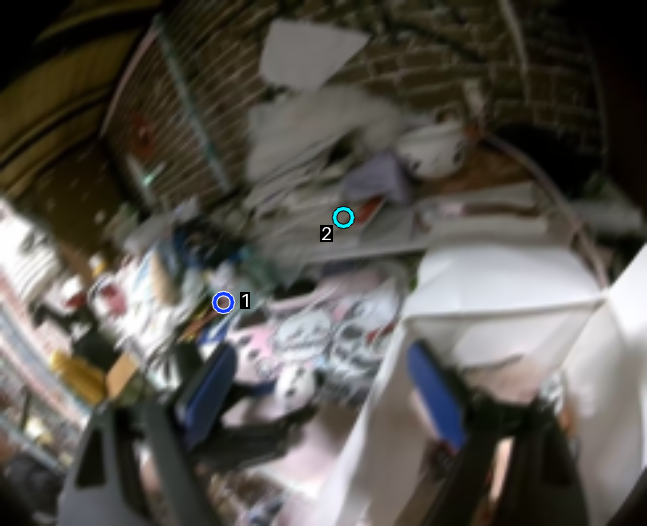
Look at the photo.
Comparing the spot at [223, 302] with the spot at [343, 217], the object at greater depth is the spot at [223, 302].
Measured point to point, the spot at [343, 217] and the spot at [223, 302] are 12.3 inches apart.
